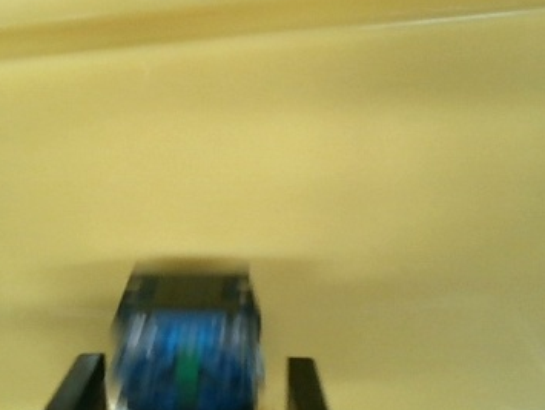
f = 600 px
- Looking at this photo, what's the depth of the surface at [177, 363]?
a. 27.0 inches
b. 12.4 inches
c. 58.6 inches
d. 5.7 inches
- d
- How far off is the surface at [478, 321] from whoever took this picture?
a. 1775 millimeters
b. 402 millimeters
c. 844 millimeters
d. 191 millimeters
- d
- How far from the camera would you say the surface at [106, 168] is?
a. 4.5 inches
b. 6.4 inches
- b
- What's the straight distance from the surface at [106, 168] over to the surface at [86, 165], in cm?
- 0.6 centimeters
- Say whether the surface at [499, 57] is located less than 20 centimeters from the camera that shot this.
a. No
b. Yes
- b
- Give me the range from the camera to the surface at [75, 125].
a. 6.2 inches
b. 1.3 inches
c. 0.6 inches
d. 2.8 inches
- a
